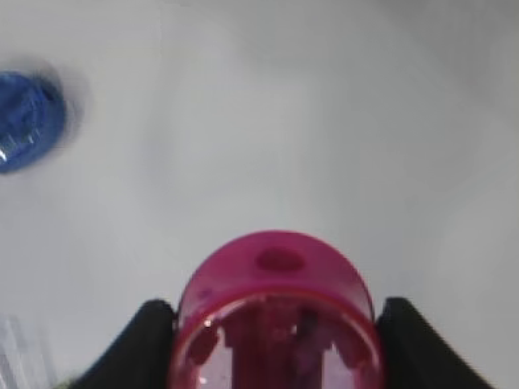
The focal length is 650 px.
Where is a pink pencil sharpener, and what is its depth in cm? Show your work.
Location: (277, 377)
Endpoints: (174, 344), (378, 351)
Size in the image = √((378 - 174)² + (351 - 344)²) = 204 px
Actual size ≈ 3.0 cm
Depth = focal length × actual size / size in the image = 650 × 3.0 / 204 = 9.6 cm
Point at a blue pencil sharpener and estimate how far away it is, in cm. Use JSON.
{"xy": [15, 113], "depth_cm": 28.0}
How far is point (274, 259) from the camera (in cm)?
10.4
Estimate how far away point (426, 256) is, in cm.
26.3
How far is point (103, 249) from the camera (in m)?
0.291
